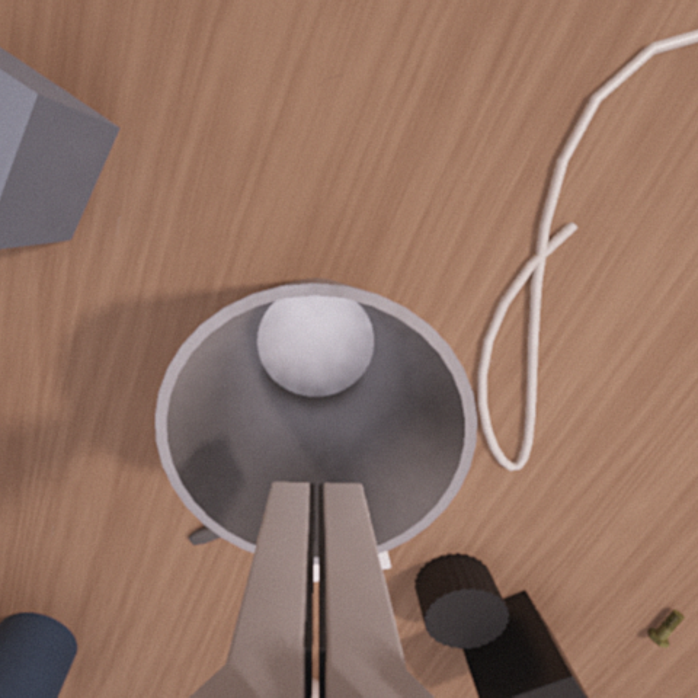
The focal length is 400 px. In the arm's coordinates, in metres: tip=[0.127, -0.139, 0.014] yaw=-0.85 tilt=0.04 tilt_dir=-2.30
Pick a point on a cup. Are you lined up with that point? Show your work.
Cup: pixel (316, 410)
Where the gripper would land: (316, 360)
Offset right in the picture ≈ 0.000 m
Offset up in the picture ≈ -0.021 m
Picture right, in the arm's axes = (cos(yaw), sin(yaw)) = (cos(-0.85), sin(-0.85)) = (0.660, -0.751)
Picture up, in the arm's axes = (-sin(yaw), cos(yaw)) = (0.751, 0.660)
Move = offset right × picture right + offset up × picture up = 0.000 × (0.660, -0.751) + (-0.021) × (0.751, 0.660) = (-0.016, -0.014) m
New position = tip + move = (0.127, -0.139) + (-0.016, -0.014) = (0.111, -0.153) m
Length of the move = √((-0.016)² + (-0.014)²) = 0.021 m
Lined up (within 0.02 m)? 0.021 ≥ 0.02, so no
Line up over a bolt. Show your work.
Bolt: pixel (665, 628)
Where the gripper would land: (316, 360)
Offset right in the picture ≈ 0.212 m
Offset up in the picture ≈ -0.173 m
Picture right, in the arm's axes = (cos(yaw), sin(yaw)) = (cos(-0.85), sin(-0.85)) = (0.660, -0.751)
Picture up, in the arm's axes = (-sin(yaw), cos(yaw)) = (0.751, 0.660)
Move = offset right × picture right + offset up × picture up = 0.212 × (0.660, -0.751) + (-0.173) × (0.751, 0.660) = (0.010, -0.273) m
New position = tip + move = (0.127, -0.139) + (0.010, -0.273) = (0.137, -0.412) m
Length of the move = √(0.010² + (-0.273)²) = 0.273 m
Already lined up (within 0.02 m)? 0.273 ≥ 0.02, so no
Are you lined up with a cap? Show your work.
Cap: pixel (460, 601)
Where the gripper would land: (316, 360)
Offset right in the picture ≈ 0.079 m
Offset up in the picture ≈ -0.132 m
Picture right, in the arm's axes = (cos(yaw), sin(yaw)) = (cos(-0.85), sin(-0.85)) = (0.660, -0.751)
Picture up, in the arm's axes = (-sin(yaw), cos(yaw)) = (0.751, 0.660)
Move = offset right × picture right + offset up × picture up = 0.079 × (0.660, -0.751) + (-0.132) × (0.751, 0.660) = (-0.047, -0.146) m
New position = tip + move = (0.127, -0.139) + (-0.047, -0.146) = (0.080, -0.285) m
Length of the move = √((-0.047)² + (-0.146)²) = 0.153 m
Lined up (within 0.02 m)? 0.153 ≥ 0.02, so no
